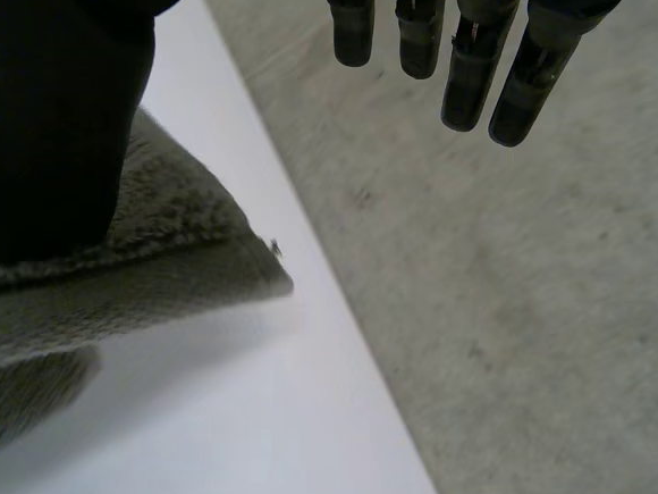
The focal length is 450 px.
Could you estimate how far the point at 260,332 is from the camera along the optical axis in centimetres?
34.9

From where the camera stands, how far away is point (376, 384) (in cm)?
48.1

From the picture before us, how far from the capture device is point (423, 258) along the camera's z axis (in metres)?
0.481

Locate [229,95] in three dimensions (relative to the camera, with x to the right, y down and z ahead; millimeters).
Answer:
(-114, -174, 512)

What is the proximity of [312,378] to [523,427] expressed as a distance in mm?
230

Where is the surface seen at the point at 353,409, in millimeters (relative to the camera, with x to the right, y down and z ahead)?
(23, 149, 413)

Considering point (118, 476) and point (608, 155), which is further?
point (608, 155)

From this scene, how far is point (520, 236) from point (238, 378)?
304 mm

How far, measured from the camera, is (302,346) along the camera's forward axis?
1.281ft

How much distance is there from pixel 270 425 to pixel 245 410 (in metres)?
0.025

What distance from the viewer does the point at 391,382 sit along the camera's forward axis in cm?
49.8

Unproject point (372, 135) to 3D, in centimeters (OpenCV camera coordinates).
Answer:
(4.9, -12.5, 49.9)

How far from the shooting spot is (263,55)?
1.804ft

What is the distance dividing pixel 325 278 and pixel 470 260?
6.12 inches

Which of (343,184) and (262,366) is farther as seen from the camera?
(343,184)

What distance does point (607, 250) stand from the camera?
414 millimetres

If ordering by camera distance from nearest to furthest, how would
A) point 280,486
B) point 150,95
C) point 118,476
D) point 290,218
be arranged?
point 118,476 → point 280,486 → point 150,95 → point 290,218

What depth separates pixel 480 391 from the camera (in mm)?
462

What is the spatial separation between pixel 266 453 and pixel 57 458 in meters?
0.133

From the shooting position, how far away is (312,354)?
0.399 metres

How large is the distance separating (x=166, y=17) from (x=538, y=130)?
1.319 feet

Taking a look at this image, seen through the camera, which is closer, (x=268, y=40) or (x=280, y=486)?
(x=280, y=486)

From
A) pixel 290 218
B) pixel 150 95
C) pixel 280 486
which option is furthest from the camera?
pixel 290 218
